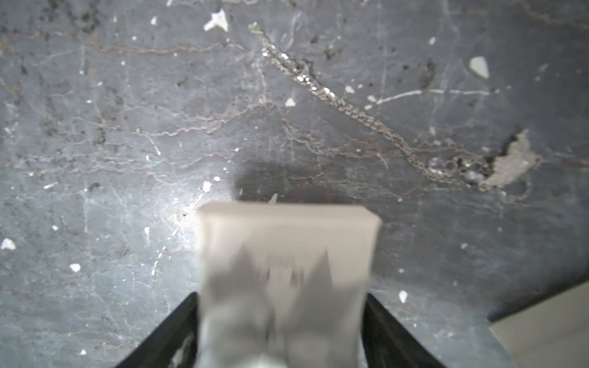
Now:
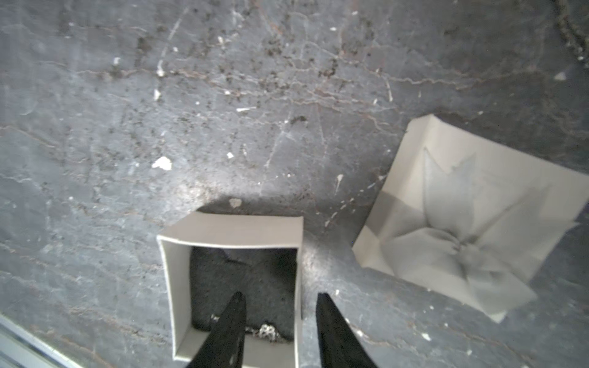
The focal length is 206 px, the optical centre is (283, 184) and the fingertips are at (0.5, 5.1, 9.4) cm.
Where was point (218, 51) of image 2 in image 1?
[10, 140]
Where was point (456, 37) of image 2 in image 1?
[188, 86]
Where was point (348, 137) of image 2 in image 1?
[139, 194]
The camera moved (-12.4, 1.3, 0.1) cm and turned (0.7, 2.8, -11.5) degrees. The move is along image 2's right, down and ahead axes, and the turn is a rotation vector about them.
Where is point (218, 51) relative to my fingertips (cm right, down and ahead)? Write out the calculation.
Match in image 1: (10, 140)
Lens distortion: small
With the camera's turn undone = (10, 140) rotated by (-0.7, -2.8, 11.5) degrees = (-3, 82)
Parallax in x = -3 - 218 = -221 px
Pixels from centre = -3 - 283 = -286 px
Depth = (focal length · move right - pixels from centre · move ahead) / parallax = (206 · (-12.4) - (-286) · 0.1) / (-221) = (-2554.4 - (-28.6)) / (-221) = -2525.8 / (-221) = 11.4 cm
Right of the camera ≈ -3.6 cm
Down from the camera ≈ -6.9 cm
Offset = (right, down, depth) - fingertips = (-3.6, -6.9, 11.4) - (0.5, 5.1, 9.4) = (-4.1, -12.0, 2.0) cm
Between the fingers? no
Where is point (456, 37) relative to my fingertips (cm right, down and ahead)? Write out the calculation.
Match in image 1: (188, 86)
Lens distortion: small
With the camera's turn undone = (188, 86) rotated by (-0.7, -2.8, 11.5) degrees = (198, 69)
Parallax in x = 198 - 456 = -258 px
Pixels from centre = 198 - 283 = -85 px
Depth = (focal length · move right - pixels from centre · move ahead) / parallax = (206 · (-12.4) - (-85) · 0.1) / (-258) = (-2554.4 - (-8.5)) / (-258) = -2545.9 / (-258) = 9.9 cm
Right of the camera ≈ 8.4 cm
Down from the camera ≈ -6.6 cm
Offset = (right, down, depth) - fingertips = (8.4, -6.6, 9.9) - (0.5, 5.1, 9.4) = (7.9, -11.7, 0.5) cm
Between the fingers? no
